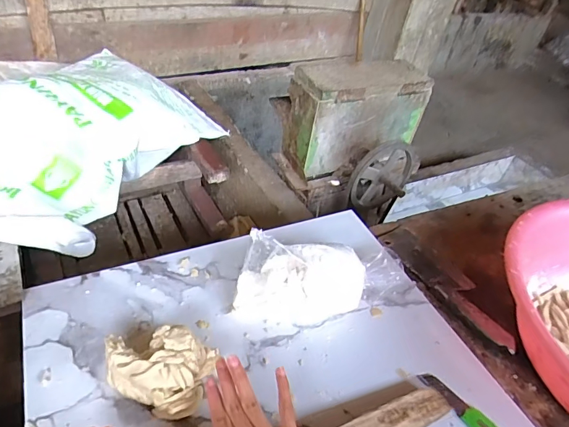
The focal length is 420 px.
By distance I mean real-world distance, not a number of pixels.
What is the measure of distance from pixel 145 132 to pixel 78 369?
0.629m

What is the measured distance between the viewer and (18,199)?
0.831 meters

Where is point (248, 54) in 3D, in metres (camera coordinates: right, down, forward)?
(-0.142, -0.635, 1.663)

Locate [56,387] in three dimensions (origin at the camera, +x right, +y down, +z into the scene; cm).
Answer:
(-24.1, 18.3, 44.1)

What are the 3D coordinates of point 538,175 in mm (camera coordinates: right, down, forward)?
(1307, -196, 2149)

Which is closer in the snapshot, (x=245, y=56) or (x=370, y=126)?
(x=370, y=126)

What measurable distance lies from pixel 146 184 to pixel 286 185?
37.2 centimetres

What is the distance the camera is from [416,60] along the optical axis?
183.9 cm

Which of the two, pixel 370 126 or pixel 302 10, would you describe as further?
pixel 302 10

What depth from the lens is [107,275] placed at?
0.555 m

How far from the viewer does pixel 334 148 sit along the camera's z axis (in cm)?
104.1

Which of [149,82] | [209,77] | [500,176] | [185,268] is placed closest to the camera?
[185,268]

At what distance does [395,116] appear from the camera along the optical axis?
42.18 inches

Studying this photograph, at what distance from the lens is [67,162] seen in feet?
2.902

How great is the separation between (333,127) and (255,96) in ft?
2.646

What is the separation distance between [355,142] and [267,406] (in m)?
0.760

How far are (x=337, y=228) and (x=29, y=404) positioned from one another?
1.494 ft

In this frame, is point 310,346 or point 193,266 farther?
point 193,266

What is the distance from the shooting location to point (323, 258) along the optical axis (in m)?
0.510

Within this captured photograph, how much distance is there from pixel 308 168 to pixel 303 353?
0.611m

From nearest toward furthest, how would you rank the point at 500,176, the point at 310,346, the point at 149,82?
1. the point at 310,346
2. the point at 149,82
3. the point at 500,176

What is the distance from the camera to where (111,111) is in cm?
90.6

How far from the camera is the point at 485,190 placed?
2.301 meters
